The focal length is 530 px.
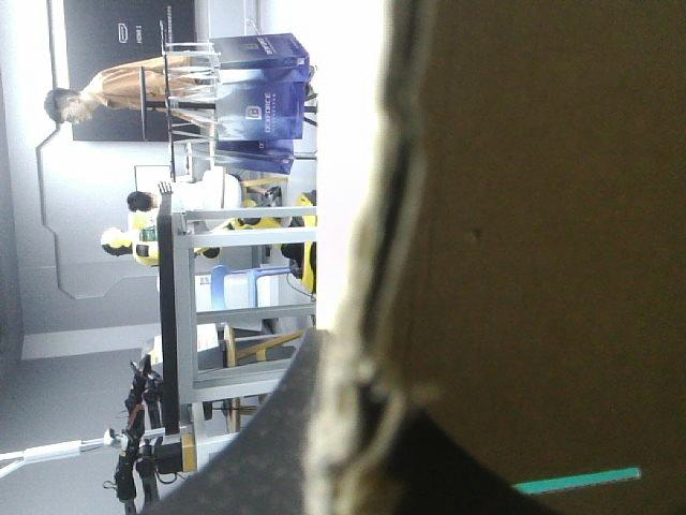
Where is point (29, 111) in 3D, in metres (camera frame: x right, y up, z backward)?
(-2.531, 0.986, -4.382)

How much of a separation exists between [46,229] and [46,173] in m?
0.456

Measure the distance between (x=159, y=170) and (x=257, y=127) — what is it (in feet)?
8.936

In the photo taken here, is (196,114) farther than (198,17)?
No

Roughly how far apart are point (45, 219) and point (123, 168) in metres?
0.731

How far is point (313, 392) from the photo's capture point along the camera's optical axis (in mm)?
89

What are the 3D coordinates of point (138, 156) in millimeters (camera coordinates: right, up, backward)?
(-1696, 639, -4515)

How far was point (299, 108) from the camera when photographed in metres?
2.101

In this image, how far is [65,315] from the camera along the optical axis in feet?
14.517

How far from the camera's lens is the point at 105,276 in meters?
4.448

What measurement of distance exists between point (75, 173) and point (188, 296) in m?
3.282

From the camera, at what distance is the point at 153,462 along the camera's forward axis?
144.3 cm

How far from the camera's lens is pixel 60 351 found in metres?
4.322

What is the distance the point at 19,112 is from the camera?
436.8 centimetres

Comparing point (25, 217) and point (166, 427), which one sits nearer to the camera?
point (166, 427)

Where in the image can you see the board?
(536, 215)

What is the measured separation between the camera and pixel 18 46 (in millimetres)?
4343

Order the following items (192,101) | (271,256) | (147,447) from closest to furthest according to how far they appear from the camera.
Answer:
(147,447) → (192,101) → (271,256)
